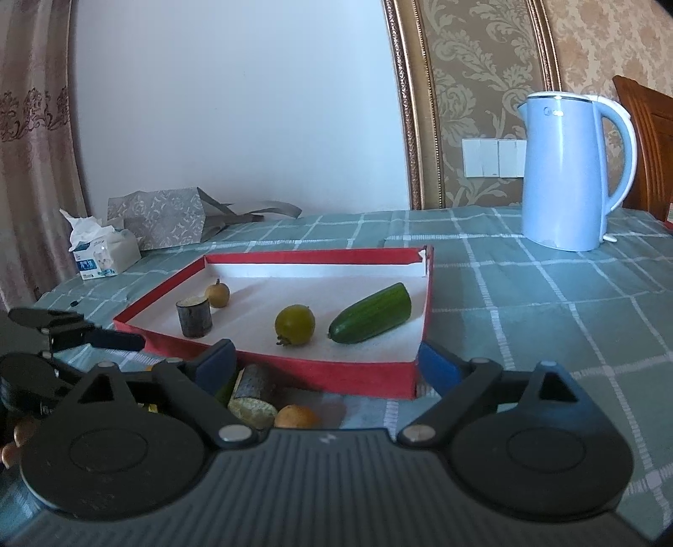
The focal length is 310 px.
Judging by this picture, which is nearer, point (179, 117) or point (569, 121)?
point (569, 121)

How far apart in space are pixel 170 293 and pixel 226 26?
0.801 meters

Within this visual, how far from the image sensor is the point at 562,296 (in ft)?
0.874

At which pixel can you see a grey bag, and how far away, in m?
[165,216], 0.602 m

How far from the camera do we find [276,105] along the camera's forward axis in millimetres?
756

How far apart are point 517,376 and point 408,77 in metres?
0.679

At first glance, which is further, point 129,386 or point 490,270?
point 490,270

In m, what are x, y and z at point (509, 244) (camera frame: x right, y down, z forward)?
(0.268, -0.035, 0.410)

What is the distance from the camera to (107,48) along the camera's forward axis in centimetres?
74.4

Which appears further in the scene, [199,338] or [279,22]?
[279,22]

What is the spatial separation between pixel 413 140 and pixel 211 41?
0.663 m

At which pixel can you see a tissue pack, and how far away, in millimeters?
[104, 256], 506 millimeters

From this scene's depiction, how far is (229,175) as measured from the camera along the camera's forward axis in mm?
862

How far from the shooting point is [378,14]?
59.8 cm

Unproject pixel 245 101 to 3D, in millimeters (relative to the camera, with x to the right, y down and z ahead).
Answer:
(-230, -464, 765)

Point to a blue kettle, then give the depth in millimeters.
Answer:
[567,172], 336 millimeters

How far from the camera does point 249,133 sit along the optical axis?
801mm

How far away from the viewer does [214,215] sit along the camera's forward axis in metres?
0.646

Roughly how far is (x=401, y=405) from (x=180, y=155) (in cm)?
96.0

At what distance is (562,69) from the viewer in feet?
1.582
